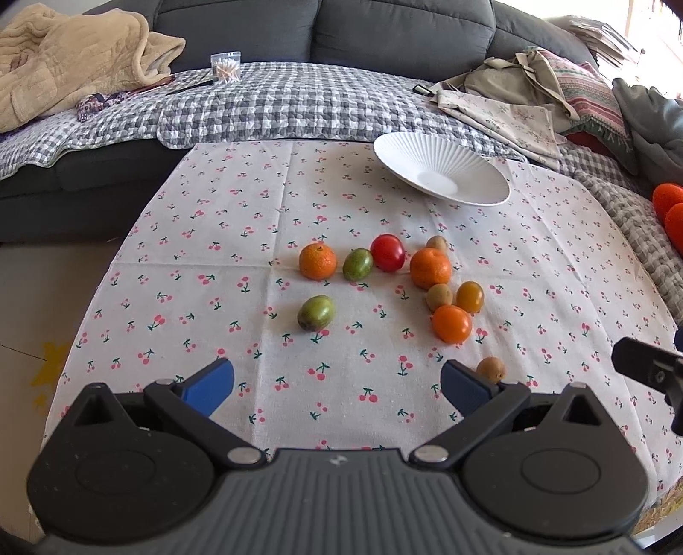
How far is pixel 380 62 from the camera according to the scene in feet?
2.695

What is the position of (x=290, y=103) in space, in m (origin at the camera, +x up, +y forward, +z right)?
(0.343, 0.522, -0.087)

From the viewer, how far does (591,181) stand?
513 millimetres

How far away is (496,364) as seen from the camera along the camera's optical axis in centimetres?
24.0

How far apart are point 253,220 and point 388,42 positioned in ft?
2.785

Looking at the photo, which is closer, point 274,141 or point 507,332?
point 507,332

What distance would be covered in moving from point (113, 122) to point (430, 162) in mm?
674

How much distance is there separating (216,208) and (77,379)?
10.50 inches

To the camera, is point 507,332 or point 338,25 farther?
point 338,25

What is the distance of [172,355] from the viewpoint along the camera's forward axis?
247 mm

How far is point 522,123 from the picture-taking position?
24.27 inches

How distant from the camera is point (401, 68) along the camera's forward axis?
0.827 meters

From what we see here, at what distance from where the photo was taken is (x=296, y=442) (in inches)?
8.36

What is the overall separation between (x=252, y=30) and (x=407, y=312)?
3.410 feet

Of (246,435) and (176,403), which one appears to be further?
(246,435)

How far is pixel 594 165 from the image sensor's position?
56.9cm

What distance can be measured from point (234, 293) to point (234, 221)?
0.367 ft

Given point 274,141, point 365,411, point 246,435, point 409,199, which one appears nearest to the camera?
point 246,435

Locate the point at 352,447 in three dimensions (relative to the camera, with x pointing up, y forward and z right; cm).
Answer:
(-11.8, 21.4, 1.1)

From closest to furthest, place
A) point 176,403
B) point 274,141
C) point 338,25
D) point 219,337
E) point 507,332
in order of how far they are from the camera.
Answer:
point 176,403
point 219,337
point 507,332
point 274,141
point 338,25

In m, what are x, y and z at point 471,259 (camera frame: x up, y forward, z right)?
(0.032, 0.356, 0.160)

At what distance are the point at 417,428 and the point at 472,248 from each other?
0.788ft

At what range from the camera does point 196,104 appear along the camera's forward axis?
51.2 centimetres
